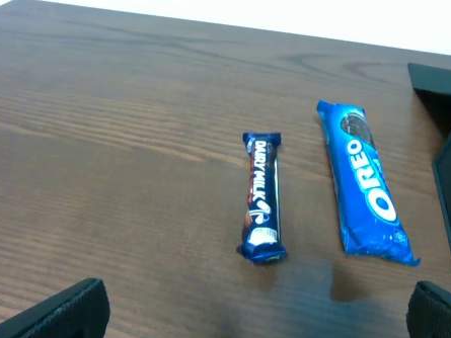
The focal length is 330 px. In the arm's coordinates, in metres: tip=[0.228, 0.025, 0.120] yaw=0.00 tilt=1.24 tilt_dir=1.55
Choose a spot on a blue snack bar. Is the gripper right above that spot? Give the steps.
Blue snack bar: pixel (373, 234)
Where the gripper would land: below the image
Error right in the image ≈ 0.094 m
Error up in the image ≈ 0.100 m
Image right, in the arm's axes = (cos(yaw), sin(yaw)) = (cos(0.00), sin(0.00)) = (1.000, 0.000)
Image up, in the arm's axes = (-sin(yaw), cos(yaw)) = (0.000, 1.000)
Move = error right · image right + error up · image up = 0.094 · (1.000, 0.000) + 0.100 · (0.000, 1.000) = (0.094, 0.100) m
Target = tip + move = (0.228, 0.025) + (0.094, 0.100) = (0.322, 0.125) m
Length of the move = √(0.094² + 0.100²) = 0.137 m
Lined up (within 0.02 m)? 0.137 ≥ 0.02, so no
